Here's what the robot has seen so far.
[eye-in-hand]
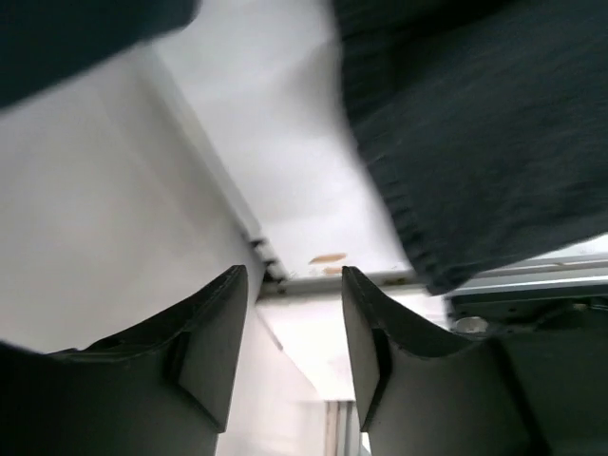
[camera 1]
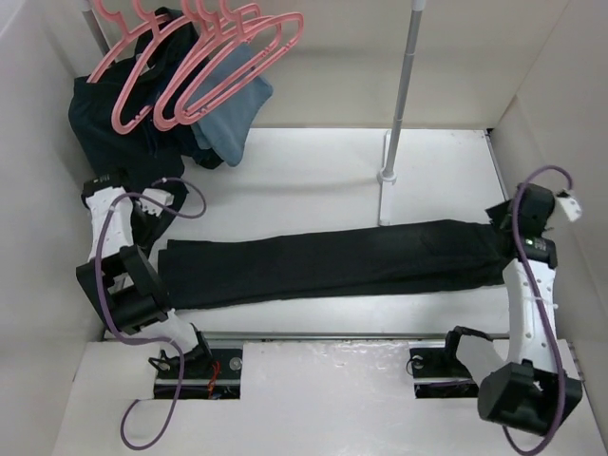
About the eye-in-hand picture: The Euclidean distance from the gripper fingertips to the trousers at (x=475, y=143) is 140 millimeters.
